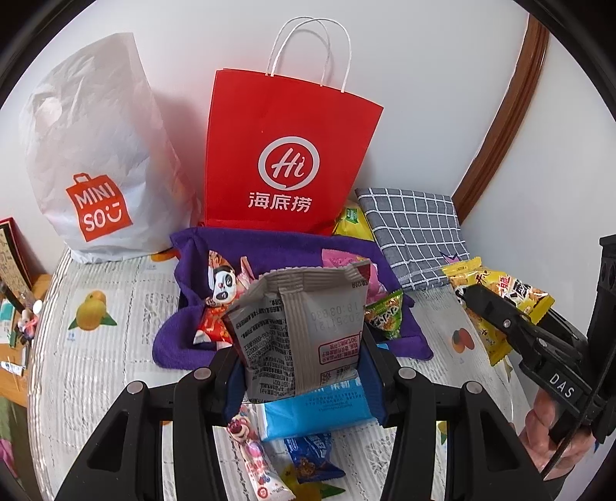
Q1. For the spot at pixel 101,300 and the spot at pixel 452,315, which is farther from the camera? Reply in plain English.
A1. In this photo, of the spot at pixel 101,300 and the spot at pixel 452,315, the more distant one is the spot at pixel 452,315.

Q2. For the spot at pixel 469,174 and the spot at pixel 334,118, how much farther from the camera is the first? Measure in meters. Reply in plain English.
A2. From the viewpoint, the spot at pixel 469,174 is farther than the spot at pixel 334,118 by approximately 0.276 m.

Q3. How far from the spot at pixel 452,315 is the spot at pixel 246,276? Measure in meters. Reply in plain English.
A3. The actual distance between the spot at pixel 246,276 and the spot at pixel 452,315 is close to 0.412 m.

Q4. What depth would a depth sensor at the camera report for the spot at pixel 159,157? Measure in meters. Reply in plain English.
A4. The spot at pixel 159,157 sits 0.231 m from the camera.

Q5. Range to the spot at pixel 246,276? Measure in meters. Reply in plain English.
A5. Looking through the camera, the spot at pixel 246,276 is about 0.283 m away.

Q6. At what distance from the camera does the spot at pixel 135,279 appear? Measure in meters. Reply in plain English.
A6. By my estimate, the spot at pixel 135,279 is 0.284 m from the camera.

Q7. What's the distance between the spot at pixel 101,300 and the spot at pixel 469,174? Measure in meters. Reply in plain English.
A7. The spot at pixel 469,174 lies at a distance from the spot at pixel 101,300 of about 0.899 m.

